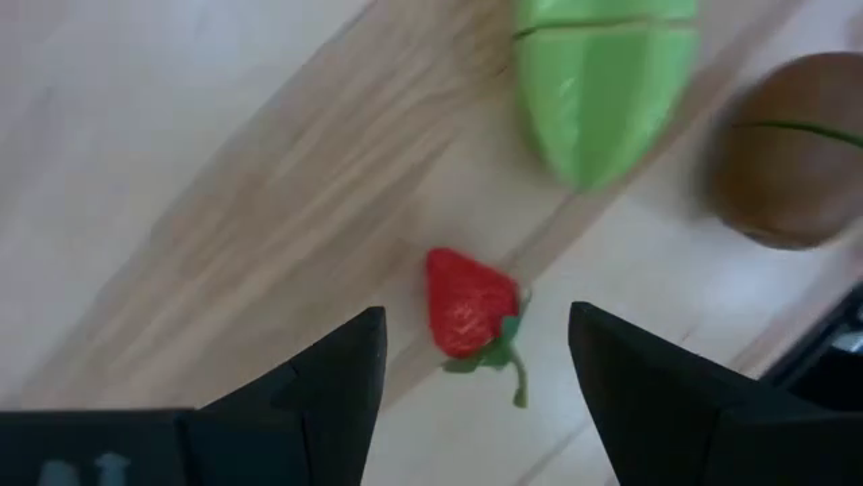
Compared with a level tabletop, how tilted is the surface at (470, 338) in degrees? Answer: about 16°
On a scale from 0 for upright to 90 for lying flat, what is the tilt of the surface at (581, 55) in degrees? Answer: about 55°
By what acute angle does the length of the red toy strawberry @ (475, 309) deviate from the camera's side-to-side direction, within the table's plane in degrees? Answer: about 67°
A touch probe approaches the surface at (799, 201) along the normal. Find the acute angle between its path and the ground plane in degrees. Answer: about 44°
